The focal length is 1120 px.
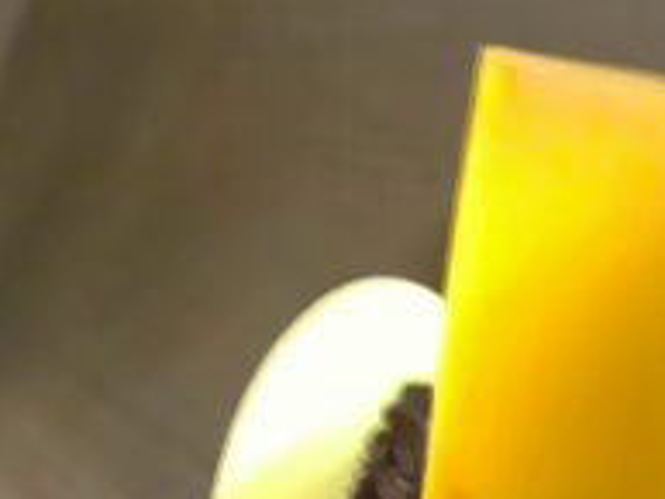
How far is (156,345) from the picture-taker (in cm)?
59.7

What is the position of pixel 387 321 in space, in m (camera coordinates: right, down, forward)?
(0.016, 0.021, 0.318)

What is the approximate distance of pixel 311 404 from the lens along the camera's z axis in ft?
1.126

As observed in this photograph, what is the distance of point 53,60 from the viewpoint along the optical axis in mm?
903

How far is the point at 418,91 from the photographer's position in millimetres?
487

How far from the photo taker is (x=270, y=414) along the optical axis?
0.342 metres

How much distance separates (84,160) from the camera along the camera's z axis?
782 millimetres

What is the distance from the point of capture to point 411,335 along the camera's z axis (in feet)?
1.043

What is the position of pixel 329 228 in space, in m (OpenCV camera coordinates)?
(0.000, -0.008, 0.503)

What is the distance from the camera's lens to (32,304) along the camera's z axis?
760mm

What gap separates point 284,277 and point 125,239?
0.620 ft

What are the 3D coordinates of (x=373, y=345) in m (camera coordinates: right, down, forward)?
(0.013, 0.029, 0.328)

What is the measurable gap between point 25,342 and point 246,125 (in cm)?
24.8

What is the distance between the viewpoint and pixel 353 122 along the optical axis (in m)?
0.519
